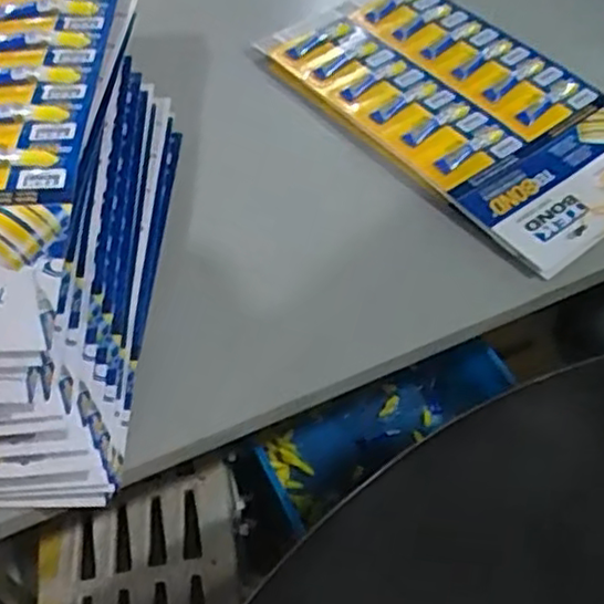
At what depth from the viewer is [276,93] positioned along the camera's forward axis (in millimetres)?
840

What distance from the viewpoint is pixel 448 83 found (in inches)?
30.73

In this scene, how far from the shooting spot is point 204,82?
900mm

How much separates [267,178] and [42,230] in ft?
1.078

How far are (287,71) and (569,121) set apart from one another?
0.306 metres

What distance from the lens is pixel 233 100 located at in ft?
2.859

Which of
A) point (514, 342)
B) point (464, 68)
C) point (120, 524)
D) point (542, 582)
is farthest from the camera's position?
point (514, 342)

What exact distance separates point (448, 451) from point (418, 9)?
1.742 ft

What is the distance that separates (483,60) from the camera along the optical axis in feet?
2.595

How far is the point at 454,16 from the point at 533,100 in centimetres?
14.5

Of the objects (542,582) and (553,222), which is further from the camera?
(553,222)

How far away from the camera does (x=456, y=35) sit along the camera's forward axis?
2.679 feet

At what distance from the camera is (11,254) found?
0.520 meters

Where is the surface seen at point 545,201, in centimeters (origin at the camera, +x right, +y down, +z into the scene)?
(22.4, -9.2, 68.7)

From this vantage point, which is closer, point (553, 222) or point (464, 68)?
point (553, 222)

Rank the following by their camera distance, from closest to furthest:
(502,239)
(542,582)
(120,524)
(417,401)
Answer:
(542,582), (502,239), (120,524), (417,401)

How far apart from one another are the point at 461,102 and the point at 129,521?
603 mm

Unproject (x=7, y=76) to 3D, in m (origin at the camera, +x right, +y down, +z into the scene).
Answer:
(-0.229, -0.175, 0.609)

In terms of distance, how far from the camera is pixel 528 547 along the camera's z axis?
506 millimetres

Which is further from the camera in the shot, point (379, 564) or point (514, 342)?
point (514, 342)

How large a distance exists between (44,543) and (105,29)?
580 mm

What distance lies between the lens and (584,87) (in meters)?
0.753

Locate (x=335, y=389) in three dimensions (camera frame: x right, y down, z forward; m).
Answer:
(0.028, 0.072, 0.612)
